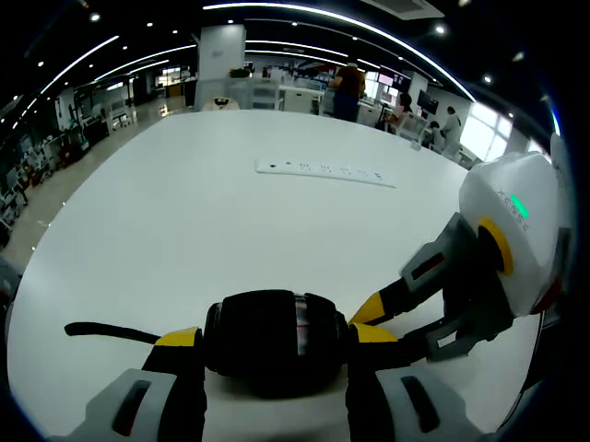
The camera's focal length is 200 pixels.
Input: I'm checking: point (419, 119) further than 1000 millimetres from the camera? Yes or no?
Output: Yes
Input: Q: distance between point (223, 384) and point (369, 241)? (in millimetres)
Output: 228 millimetres
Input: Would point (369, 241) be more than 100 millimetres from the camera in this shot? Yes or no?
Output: Yes
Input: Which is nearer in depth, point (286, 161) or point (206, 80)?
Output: Point (286, 161)
